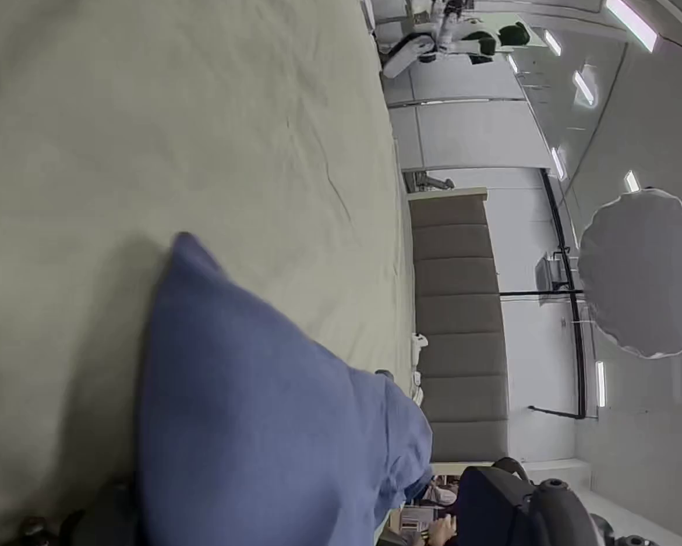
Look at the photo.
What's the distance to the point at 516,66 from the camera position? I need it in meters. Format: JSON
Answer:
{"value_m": 8.097}
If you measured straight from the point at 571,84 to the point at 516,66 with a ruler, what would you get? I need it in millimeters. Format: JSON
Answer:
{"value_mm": 2298}
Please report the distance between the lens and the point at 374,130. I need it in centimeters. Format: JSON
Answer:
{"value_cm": 57.3}
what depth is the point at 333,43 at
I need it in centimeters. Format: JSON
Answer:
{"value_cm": 31.3}
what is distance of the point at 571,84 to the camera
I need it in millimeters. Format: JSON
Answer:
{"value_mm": 6395}
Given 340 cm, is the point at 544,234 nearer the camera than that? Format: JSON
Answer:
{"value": false}
